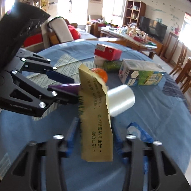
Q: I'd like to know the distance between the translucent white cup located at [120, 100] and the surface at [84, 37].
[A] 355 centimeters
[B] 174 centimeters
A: B
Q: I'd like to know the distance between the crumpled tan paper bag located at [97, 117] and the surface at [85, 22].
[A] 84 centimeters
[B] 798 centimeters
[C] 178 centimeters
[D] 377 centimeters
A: D
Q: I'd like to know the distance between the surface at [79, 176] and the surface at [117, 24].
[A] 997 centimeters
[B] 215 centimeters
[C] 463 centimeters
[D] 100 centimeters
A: C
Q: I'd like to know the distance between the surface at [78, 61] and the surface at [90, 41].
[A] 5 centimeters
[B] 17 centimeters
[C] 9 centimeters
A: B
